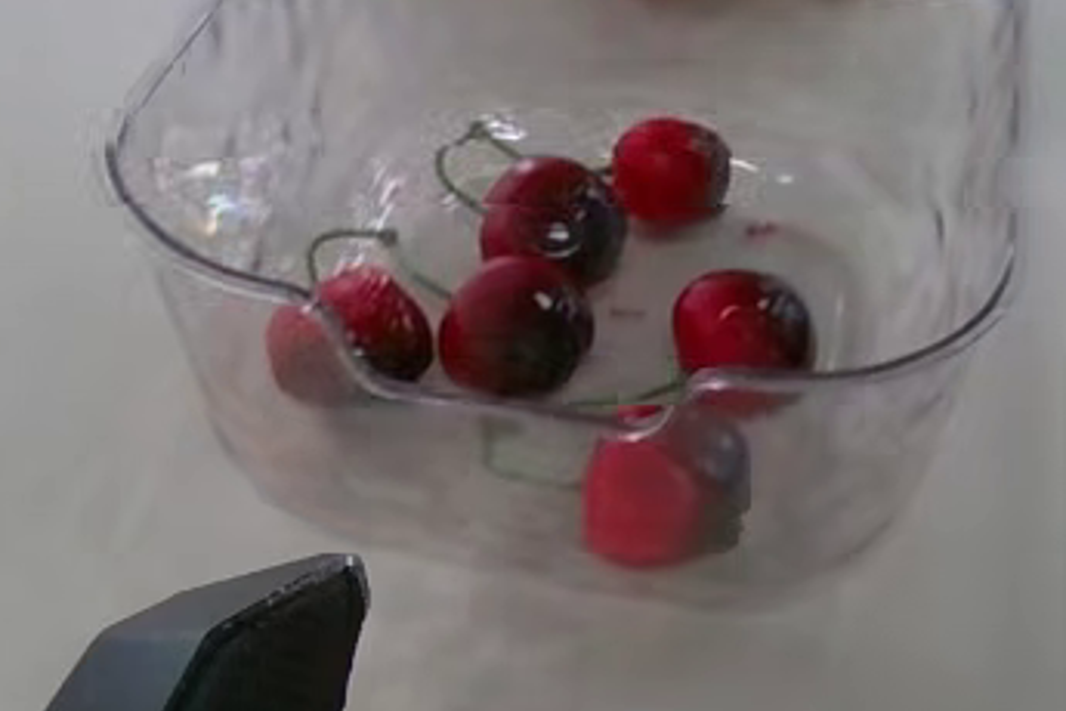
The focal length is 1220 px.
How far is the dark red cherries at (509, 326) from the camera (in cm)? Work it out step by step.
Actual size ≈ 3.2 cm
Endpoints: (440, 326), (594, 326)
Size in the image = 594 − 440 = 154 px
Depth = focal length × actual size ÷ size in the image = 1220 × 3.2 ÷ 154 = 25.4 cm
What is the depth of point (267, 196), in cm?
28.7
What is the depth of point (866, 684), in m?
0.224
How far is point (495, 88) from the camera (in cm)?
32.4
